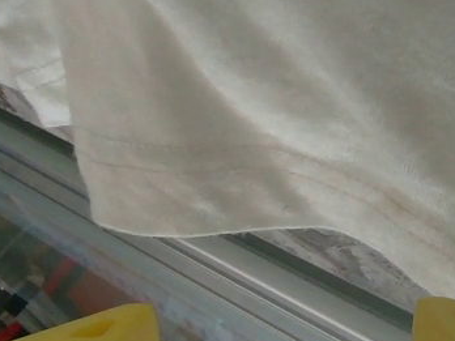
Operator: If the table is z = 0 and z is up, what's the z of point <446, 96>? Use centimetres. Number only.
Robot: 0.0
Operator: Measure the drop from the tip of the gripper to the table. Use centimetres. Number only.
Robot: 4.0
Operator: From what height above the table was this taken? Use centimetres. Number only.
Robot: 7.0
